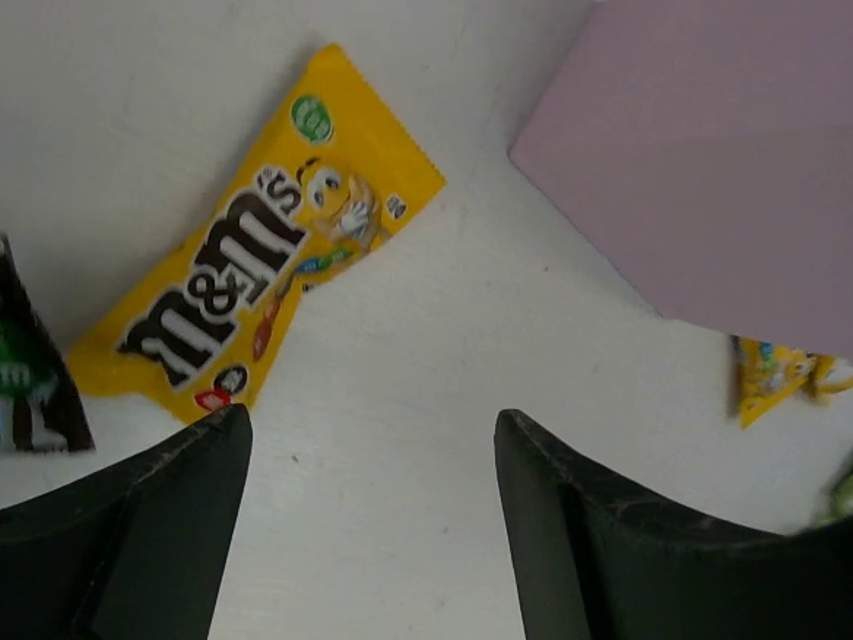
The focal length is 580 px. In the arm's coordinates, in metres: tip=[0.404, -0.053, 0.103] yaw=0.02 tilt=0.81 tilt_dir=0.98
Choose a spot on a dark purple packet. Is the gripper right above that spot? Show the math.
Dark purple packet: at (8, 395)
Spot straight below the gripper: (276, 360)
Gap right in the picture: about -0.081 m
Gap up in the picture: about 0.007 m (measured in the arm's xy plane; from this camera angle, the point appears below the landing spot)
Picture right, in the arm's axes = (cos(yaw), sin(yaw)) = (cos(0.02), sin(0.02)) = (1.000, 0.020)
Picture up, in the arm's axes = (-sin(yaw), cos(yaw)) = (-0.020, 1.000)
Move = gap right * picture right + gap up * picture up = -0.081 * (1.000, 0.020) + 0.007 * (-0.020, 1.000) = (-0.081, 0.005) m
New position = tip + move = (0.404, -0.053) + (-0.081, 0.005) = (0.323, -0.048) m
Length of the move = sqrt((-0.081)^2 + 0.005^2) = 0.081 m
Lined up (within 0.02 m)? 0.081 >= 0.02, so no
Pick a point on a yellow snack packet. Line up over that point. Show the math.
Yellow snack packet: at (834, 376)
Spot straight below the gripper: (276, 360)
Gap right in the picture: about 0.392 m
Gap up in the picture: about -0.059 m
Picture right, in the arm's axes = (cos(yaw), sin(yaw)) = (cos(0.02), sin(0.02)) = (1.000, 0.020)
Picture up, in the arm's axes = (-sin(yaw), cos(yaw)) = (-0.020, 1.000)
Move = gap right * picture right + gap up * picture up = 0.392 * (1.000, 0.020) + (-0.059) * (-0.020, 1.000) = (0.393, -0.051) m
New position = tip + move = (0.404, -0.053) + (0.393, -0.051) = (0.797, -0.104) m
Length of the move = sqrt(0.393^2 + (-0.051)^2) = 0.396 m
Lined up already (within 0.02 m)? 0.396 >= 0.02, so no
